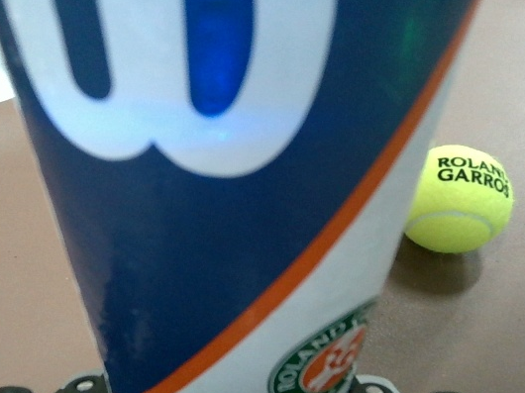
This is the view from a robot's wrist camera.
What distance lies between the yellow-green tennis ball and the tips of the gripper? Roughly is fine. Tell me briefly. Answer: 15 centimetres in a straight line.
